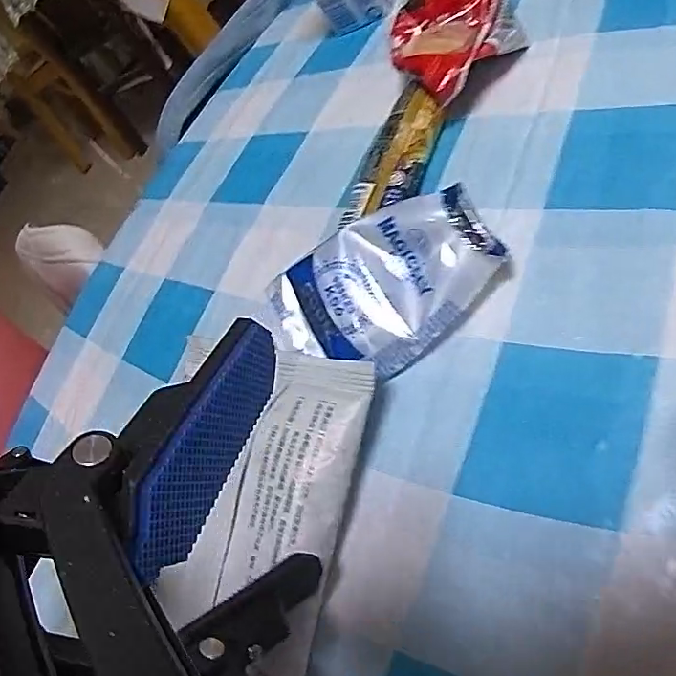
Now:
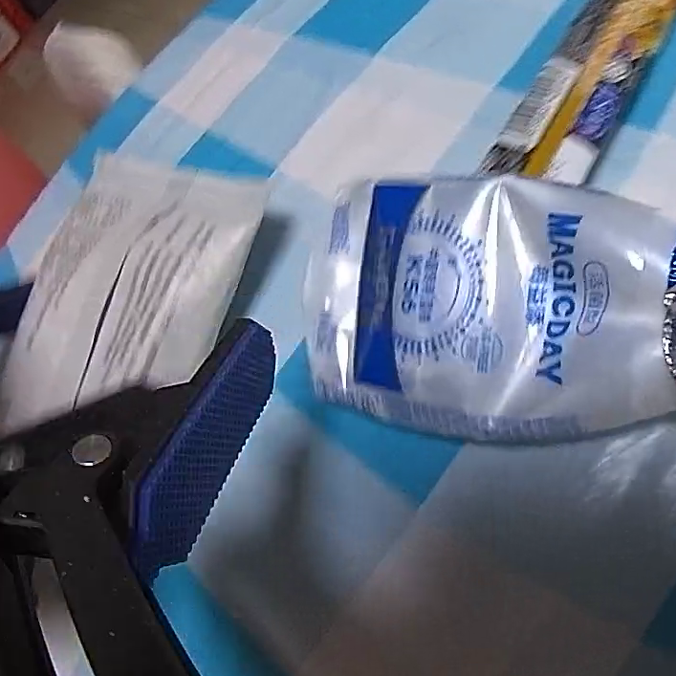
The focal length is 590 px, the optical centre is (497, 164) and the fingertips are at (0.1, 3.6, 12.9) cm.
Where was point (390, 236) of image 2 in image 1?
[309, 288]
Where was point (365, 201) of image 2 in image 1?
[284, 283]
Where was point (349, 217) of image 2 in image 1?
[281, 297]
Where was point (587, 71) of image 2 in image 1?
[379, 184]
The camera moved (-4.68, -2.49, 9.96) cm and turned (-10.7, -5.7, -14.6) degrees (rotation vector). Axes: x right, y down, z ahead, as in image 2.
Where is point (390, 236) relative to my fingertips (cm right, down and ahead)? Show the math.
Same point in image 1: (309, 288)
Lens distortion: small
Corrected for the turn = (309, 288) rotated by (10.7, 5.7, 14.6) degrees = (363, 134)
Disparity in y = 134 - 236 = -102 px
Pixels from centre = 134 - 164 = -30 px
Depth = (focal length * move down - pixels from centre * move ahead) / disparity = (590 * (-2.49) - (-30) * 9.96) / (-102) = (-1469.1 - (-298.8)) / (-102) = -1170.3 / (-102) = 11.5 cm
Right of the camera = (x - centre x) * depth / focal length = (390 - 497) * 11.5 / 590 = -2.1 cm
Down from the camera = (y - centre y) * depth / focal length = (236 - 164) * 11.5 / 590 = 1.4 cm
From the fingertips = (right, down, depth) - fingertips = (-2.1, 1.4, 11.5) - (0.1, 3.6, 12.9) = (-2.2, -2.2, -1.4) cm
Would the fingertips close on that exact spot? no
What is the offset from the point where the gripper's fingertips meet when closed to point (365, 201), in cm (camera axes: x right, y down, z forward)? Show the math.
Same point in image 1: (284, 283)
Lens distortion: large, but it has little effect on this depth
Corrected for the turn = (284, 283) rotated by (10.7, 5.7, 14.6) degrees = (342, 123)
Disparity in y = 123 - 201 = -78 px
Pixels from centre = 123 - 164 = -41 px
Depth = (focal length * move down - pixels from centre * move ahead) / disparity = (590 * (-2.49) - (-41) * 9.96) / (-78) = (-1469.1 - (-408.36)) / (-78) = -1060.74 / (-78) = 13.6 cm
Right of the camera = (x - centre x) * depth / focal length = (365 - 497) * 13.6 / 590 = -3.0 cm
Down from the camera = (y - centre y) * depth / focal length = (201 - 164) * 13.6 / 590 = 0.9 cm
From the fingertips = (right, down, depth) - fingertips = (-3.0, 0.9, 13.6) - (0.1, 3.6, 12.9) = (-3.1, -2.7, 0.7) cm
Would the fingertips close on that exact spot? no
